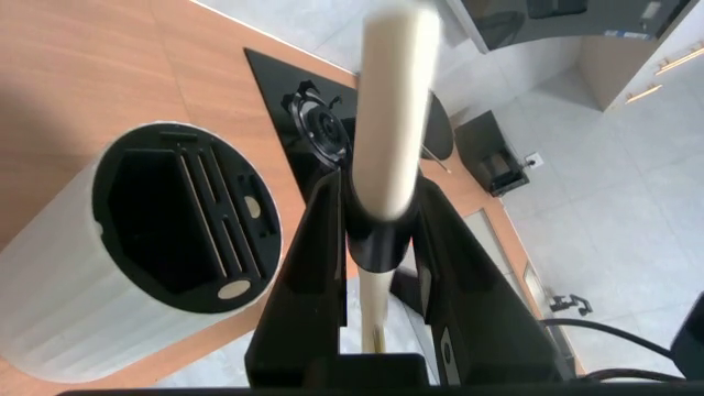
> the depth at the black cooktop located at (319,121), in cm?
82.1 cm
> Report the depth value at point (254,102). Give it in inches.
27.3 in
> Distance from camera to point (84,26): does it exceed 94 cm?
No
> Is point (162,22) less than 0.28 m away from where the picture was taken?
No
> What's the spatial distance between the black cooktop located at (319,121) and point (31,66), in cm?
52.2 cm
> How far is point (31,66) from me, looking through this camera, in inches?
14.9 in
